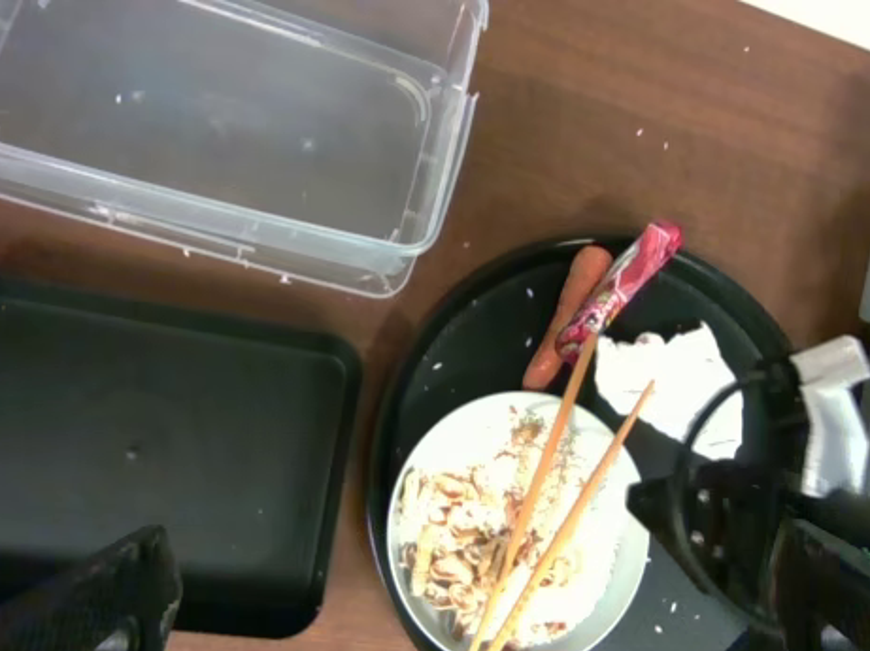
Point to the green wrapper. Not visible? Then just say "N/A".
N/A
